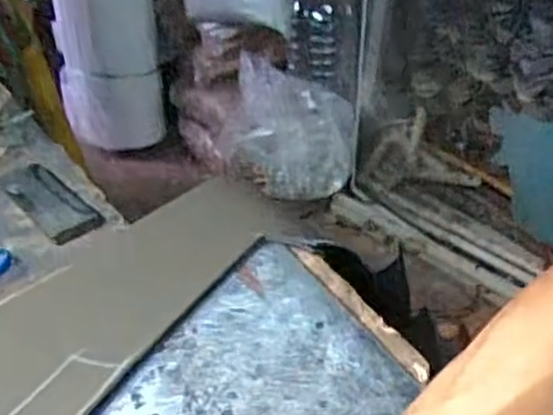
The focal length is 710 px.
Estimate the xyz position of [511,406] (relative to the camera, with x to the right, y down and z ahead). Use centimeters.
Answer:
(11.8, 10.0, 33.8)

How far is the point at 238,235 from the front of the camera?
749mm

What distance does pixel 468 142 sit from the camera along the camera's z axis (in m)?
1.921

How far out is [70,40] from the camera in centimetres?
228.2

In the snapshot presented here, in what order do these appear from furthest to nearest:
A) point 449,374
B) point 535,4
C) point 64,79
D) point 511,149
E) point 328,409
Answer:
point 64,79
point 511,149
point 535,4
point 328,409
point 449,374

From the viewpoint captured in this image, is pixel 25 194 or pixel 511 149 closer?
pixel 25 194

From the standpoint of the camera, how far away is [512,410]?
0.338m

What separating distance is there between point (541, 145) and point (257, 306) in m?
1.363

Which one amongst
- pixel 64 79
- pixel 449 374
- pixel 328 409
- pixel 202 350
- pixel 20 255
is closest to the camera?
pixel 449 374

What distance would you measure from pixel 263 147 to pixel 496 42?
26.14 inches

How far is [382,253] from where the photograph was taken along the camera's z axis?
1.911 m

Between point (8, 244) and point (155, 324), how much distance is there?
0.581ft

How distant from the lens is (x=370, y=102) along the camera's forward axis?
78.69 inches

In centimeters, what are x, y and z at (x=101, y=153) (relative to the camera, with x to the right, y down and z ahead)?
(-55.0, -16.4, 243.0)

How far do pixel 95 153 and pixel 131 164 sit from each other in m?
0.129

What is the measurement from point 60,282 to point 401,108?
143.7 cm

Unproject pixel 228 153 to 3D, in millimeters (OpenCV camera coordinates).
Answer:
(-125, -145, 2039)

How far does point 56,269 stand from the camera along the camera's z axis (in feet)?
2.449

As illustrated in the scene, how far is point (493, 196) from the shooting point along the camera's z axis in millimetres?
1857

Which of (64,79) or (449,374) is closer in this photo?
(449,374)

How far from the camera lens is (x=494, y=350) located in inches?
14.09

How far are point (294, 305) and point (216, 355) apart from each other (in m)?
0.079

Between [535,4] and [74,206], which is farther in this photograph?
[535,4]
